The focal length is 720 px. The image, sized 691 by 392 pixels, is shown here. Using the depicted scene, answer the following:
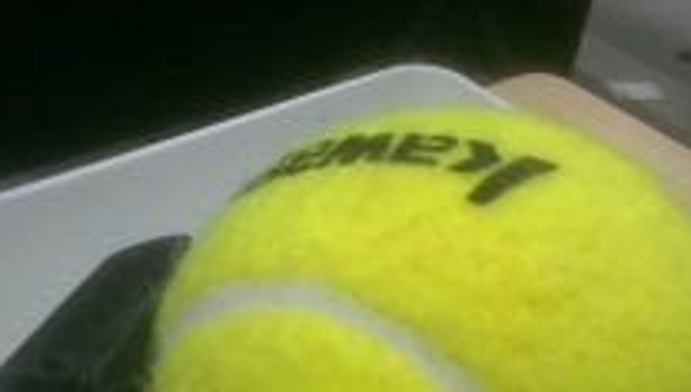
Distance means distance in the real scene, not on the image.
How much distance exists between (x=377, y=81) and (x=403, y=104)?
0.053ft

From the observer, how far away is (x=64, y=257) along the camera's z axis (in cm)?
23.6

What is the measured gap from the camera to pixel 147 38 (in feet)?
4.09

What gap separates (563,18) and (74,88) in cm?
86.9

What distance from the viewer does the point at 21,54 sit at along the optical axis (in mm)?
1147

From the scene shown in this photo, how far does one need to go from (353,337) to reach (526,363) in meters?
0.01

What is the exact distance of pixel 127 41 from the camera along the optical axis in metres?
1.23

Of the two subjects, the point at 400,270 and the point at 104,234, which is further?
the point at 104,234

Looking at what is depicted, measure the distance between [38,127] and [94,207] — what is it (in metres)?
1.10

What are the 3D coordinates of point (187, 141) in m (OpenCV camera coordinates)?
(-0.052, -0.018, 0.244)

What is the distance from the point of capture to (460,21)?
1.52 m

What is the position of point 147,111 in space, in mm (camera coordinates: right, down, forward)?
(-358, -153, 1334)

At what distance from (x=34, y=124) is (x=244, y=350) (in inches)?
50.71

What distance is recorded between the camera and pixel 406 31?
1499mm

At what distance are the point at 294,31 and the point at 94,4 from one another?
37.5cm

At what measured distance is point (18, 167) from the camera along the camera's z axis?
49.69 inches

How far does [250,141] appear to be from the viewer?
25.9cm

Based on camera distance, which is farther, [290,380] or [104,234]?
[104,234]

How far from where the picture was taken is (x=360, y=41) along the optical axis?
1.48 metres

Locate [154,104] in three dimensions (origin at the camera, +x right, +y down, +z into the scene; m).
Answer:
(-0.345, -0.165, 1.330)
